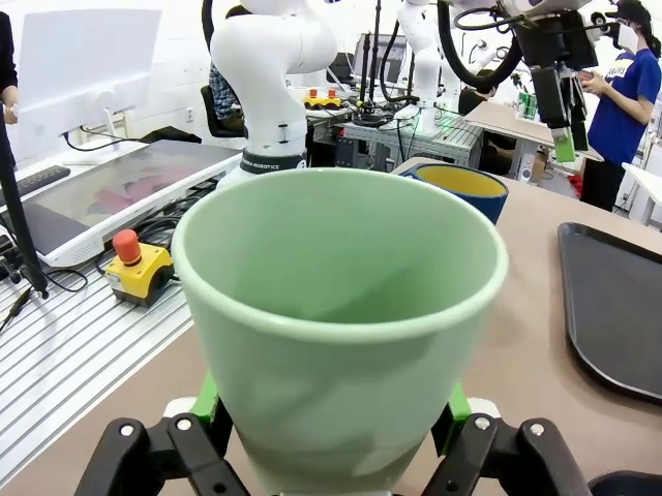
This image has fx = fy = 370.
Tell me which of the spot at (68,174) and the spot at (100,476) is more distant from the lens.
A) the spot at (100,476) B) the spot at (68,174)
B

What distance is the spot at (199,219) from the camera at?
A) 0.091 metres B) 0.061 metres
A

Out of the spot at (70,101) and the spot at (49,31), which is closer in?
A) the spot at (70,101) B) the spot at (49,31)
B

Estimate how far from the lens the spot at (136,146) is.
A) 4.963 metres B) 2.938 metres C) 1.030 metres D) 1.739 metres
C

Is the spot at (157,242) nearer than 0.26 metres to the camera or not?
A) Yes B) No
B

